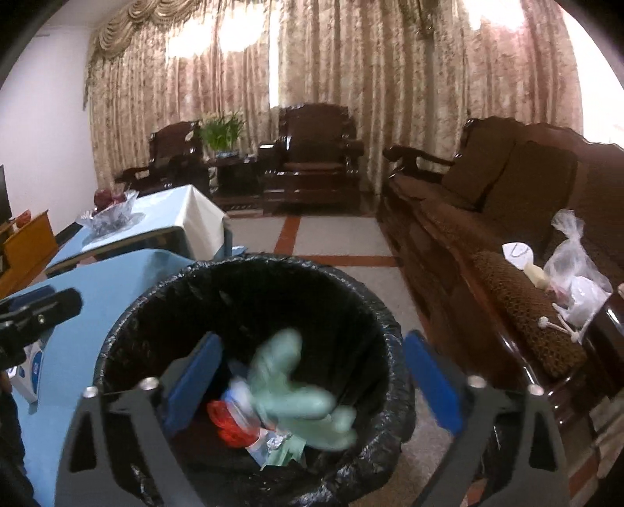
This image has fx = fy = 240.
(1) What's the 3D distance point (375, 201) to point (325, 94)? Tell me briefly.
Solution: Around 1.32 m, point to point.
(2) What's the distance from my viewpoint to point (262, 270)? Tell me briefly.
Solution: Depth: 0.34 m.
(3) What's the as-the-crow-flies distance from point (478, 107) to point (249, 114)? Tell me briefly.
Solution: About 2.29 m.
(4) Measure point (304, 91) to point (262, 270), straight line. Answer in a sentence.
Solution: It's about 2.57 m.
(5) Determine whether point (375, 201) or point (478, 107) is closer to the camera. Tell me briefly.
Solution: Point (478, 107).
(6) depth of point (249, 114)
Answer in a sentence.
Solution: It's 2.21 m away.
